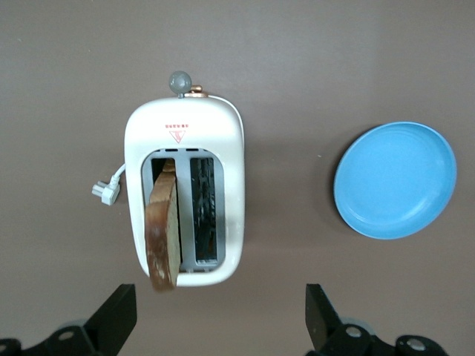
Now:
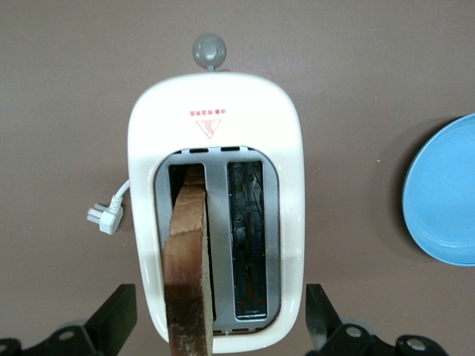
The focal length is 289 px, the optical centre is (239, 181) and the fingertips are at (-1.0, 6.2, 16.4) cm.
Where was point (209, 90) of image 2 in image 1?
[178, 111]
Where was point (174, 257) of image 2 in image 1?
[150, 215]
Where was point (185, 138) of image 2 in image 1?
[162, 141]
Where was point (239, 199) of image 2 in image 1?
[198, 182]
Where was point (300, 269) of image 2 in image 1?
[240, 232]
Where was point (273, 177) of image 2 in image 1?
[220, 169]
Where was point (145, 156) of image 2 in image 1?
[135, 152]
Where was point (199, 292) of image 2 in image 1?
[164, 234]
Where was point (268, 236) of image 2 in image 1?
[217, 208]
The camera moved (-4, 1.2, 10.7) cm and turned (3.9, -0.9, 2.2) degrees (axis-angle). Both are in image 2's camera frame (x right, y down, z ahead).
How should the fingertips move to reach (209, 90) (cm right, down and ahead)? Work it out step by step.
Same point in image 1: (178, 111)
Lens distortion: small
With the camera's turn undone = (178, 111) rotated by (-3.9, 0.9, -2.2) degrees = (181, 134)
Parallax in y = 134 - 90 = 44 px
Pixels from centre = 134 - 181 = -47 px
Depth = (focal length * move down - pixels from centre * move ahead) / parallax = (289 * 1.2 - (-47) * 10.7) / 44 = (346.8 - (-502.9)) / 44 = 849.7 / 44 = 19.3 cm
Right of the camera = (x - centre x) * depth / focal length = (209 - 239) * 19.3 / 289 = -2.0 cm
Down from the camera = (y - centre y) * depth / focal length = (90 - 181) * 19.3 / 289 = -6.1 cm
From the fingertips = (right, down, depth) - fingertips = (-2.0, -6.1, 19.3) - (-1.0, 6.2, 16.4) = (-1.0, -12.3, 2.9) cm
Between the fingers? no
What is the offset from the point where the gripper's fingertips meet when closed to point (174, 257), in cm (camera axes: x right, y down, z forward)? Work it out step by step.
Same point in image 1: (150, 215)
Lens distortion: small
With the camera's turn undone = (150, 215) rotated by (-3.9, 0.9, -2.2) degrees = (156, 238)
Parallax in y = 238 - 257 = -19 px
Pixels from centre = 238 - 181 = 57 px
Depth = (focal length * move down - pixels from centre * move ahead) / parallax = (289 * 1.2 - 57 * 10.7) / (-19) = (346.8 - 609.9) / (-19) = -263.1 / (-19) = 13.8 cm
Right of the camera = (x - centre x) * depth / focal length = (174 - 239) * 13.8 / 289 = -3.1 cm
Down from the camera = (y - centre y) * depth / focal length = (257 - 181) * 13.8 / 289 = 3.6 cm
From the fingertips = (right, down, depth) - fingertips = (-3.1, 3.6, 13.8) - (-1.0, 6.2, 16.4) = (-2.1, -2.6, -2.6) cm
Between the fingers? no
